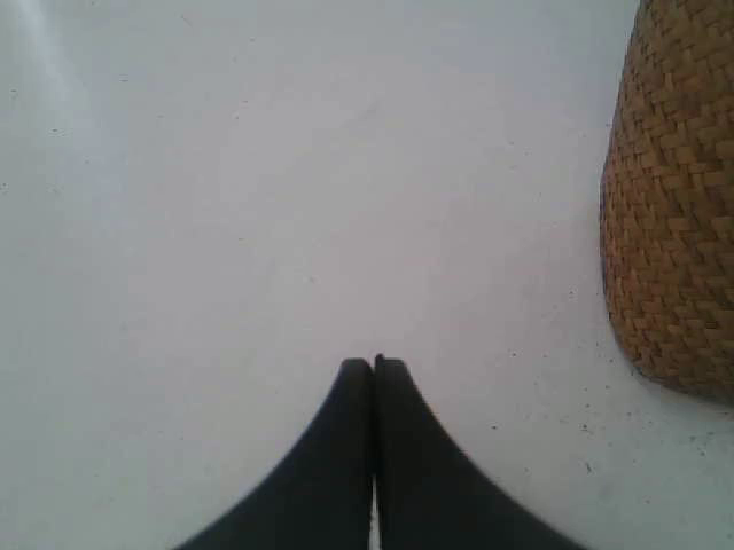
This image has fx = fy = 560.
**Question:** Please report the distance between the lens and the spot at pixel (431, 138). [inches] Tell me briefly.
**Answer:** Close to 16.0 inches.

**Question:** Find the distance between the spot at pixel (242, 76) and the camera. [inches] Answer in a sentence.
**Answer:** That's 18.2 inches.

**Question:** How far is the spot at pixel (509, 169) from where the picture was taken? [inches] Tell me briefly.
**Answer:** 15.1 inches or so.

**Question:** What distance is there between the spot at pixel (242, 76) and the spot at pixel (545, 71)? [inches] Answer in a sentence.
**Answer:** It comes to 10.2 inches.

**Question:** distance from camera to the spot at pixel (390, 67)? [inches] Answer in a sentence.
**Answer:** The spot at pixel (390, 67) sits about 19.2 inches away.

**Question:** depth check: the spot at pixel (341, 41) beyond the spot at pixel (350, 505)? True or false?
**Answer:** true

